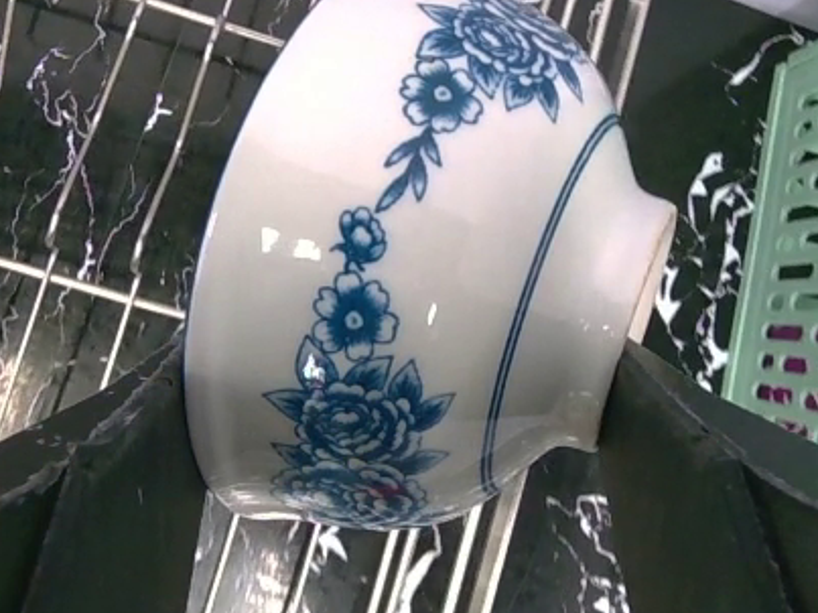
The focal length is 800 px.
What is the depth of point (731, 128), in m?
0.351
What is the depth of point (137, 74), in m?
0.321
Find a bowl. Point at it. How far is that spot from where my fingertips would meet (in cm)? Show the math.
Where the fingertips would meet: at (406, 349), depth: about 14.9 cm
Bowl: at (433, 248), depth: about 10.7 cm
Forward = object depth - fingertip depth = 10.7 - 14.9 = -4.2 cm
Right of the fingertips: about 0.4 cm
Down from the fingertips: about -1.9 cm
Distance = sqrt(forward^2 + right^2 + down^2) = sqrt((-4.2)^2 + 0.4^2 + (-1.9)^2) = 4.6 cm
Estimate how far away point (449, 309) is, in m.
0.108
